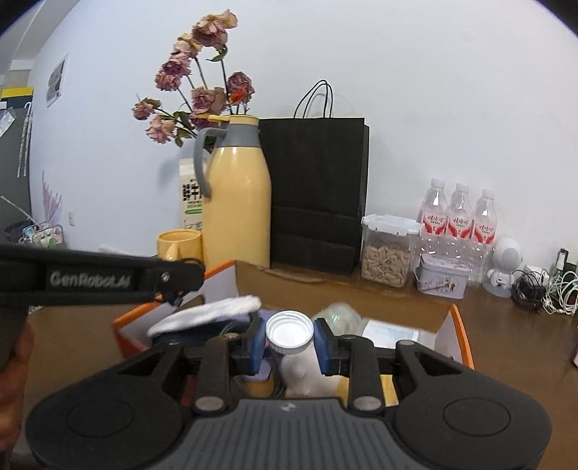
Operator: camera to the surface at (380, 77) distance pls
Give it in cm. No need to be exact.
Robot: 50 centimeters.
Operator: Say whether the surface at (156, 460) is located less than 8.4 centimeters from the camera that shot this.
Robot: Yes.
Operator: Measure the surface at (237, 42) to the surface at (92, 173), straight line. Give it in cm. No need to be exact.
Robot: 94 centimeters.
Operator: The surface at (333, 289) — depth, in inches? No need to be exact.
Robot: 14 inches.
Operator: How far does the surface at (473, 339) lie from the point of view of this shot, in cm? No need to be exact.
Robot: 33 centimeters.
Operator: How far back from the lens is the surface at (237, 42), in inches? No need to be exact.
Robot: 23 inches.
